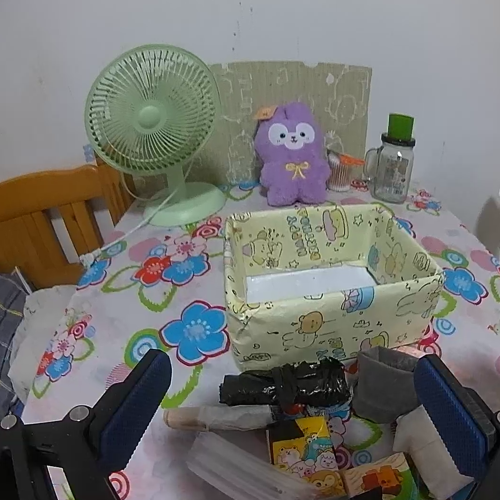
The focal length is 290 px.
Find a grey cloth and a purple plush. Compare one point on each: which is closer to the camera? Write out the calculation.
Grey cloth: pixel (383, 383), depth ≈ 21.7 cm
Purple plush: pixel (293, 159), depth ≈ 52.7 cm
Compare the depths: 21.7 < 52.7
Closer to the camera: grey cloth
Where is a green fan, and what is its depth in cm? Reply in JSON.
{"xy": [155, 136], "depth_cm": 36.8}
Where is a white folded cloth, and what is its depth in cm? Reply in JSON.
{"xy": [421, 449], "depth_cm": 18.6}
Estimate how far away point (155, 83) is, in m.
0.324
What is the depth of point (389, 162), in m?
0.539
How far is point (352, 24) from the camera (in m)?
0.459
